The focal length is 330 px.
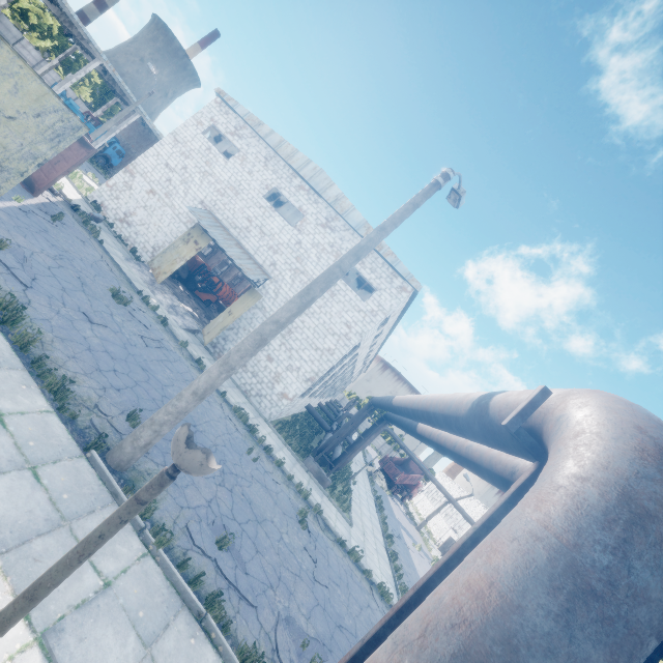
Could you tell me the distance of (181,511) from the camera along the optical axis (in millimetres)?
6848

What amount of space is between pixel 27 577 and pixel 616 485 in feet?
18.7

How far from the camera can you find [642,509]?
129 cm

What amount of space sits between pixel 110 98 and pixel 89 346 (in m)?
74.6

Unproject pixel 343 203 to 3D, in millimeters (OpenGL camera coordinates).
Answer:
(718, 7707, -19969)

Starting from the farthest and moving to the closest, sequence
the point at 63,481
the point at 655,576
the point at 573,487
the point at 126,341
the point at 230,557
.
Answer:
the point at 126,341 > the point at 230,557 > the point at 63,481 > the point at 573,487 > the point at 655,576

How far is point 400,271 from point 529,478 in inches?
693

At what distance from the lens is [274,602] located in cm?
714

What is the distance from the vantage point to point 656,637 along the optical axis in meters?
1.17

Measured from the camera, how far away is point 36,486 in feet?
15.4

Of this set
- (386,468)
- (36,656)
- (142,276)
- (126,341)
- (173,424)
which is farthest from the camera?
(386,468)

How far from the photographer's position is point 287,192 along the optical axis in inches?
813

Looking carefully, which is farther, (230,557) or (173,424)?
(230,557)

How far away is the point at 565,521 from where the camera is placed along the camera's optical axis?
1.35 metres

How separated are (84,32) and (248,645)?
43.7 metres

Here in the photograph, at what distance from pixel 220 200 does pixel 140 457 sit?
1819 cm

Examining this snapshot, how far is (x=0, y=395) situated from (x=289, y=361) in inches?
536

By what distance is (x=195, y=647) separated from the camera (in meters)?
4.88

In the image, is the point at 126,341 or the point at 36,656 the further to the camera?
the point at 126,341

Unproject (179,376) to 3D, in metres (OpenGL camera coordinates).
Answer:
(-5.59, -1.66, -12.22)

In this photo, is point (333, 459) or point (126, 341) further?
point (333, 459)

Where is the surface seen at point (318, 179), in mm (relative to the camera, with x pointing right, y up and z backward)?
(-796, 9328, -20375)

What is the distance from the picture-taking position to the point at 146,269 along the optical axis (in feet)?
63.6
